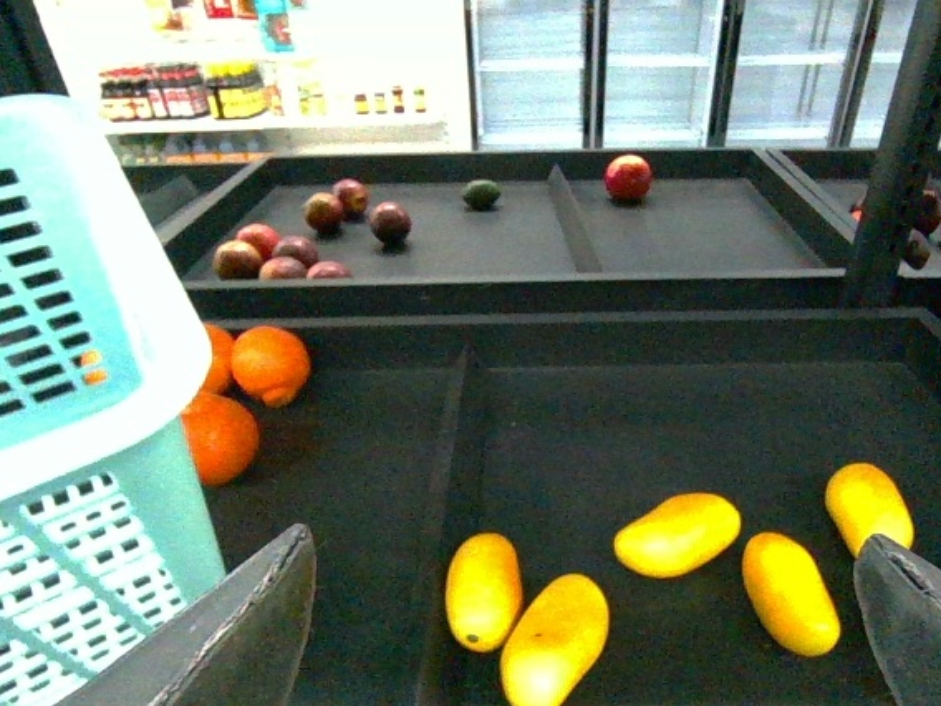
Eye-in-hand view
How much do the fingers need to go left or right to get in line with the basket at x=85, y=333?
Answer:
Left by 0.297 metres.
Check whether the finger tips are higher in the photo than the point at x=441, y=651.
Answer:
Yes.
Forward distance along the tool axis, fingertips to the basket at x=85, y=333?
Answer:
0.312 metres.
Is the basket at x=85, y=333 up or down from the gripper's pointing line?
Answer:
Down.
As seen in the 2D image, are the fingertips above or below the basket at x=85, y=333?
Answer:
Below.
